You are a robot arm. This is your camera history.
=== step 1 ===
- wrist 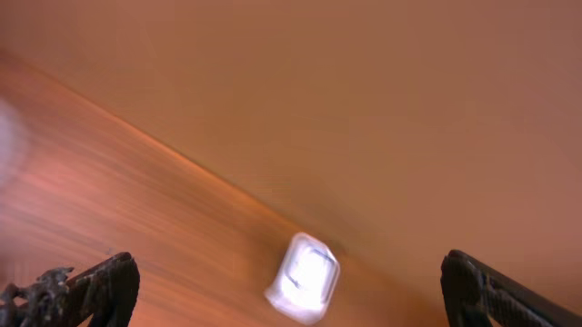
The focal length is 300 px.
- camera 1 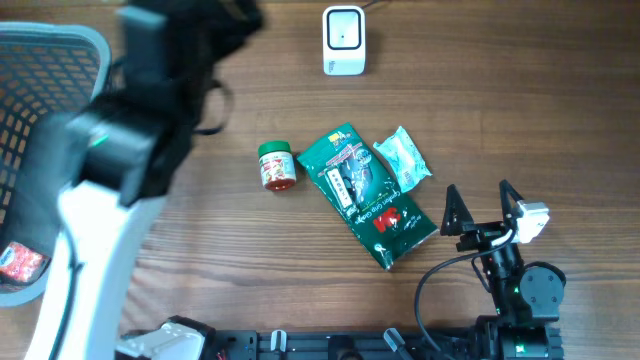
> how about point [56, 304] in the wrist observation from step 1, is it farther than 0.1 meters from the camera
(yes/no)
No.
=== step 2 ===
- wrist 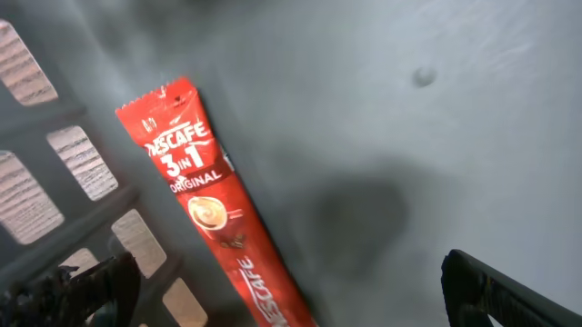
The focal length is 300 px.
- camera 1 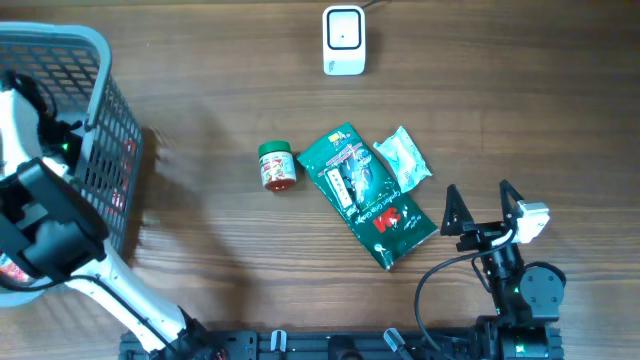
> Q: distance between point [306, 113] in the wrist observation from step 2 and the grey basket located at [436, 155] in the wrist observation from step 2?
0.055 meters.
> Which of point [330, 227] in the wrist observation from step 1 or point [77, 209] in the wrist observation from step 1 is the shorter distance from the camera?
Point [77, 209] in the wrist observation from step 1.
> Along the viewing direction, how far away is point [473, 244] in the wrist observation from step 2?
0.130 meters.
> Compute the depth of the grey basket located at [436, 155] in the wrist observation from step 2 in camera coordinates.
0.118 meters.
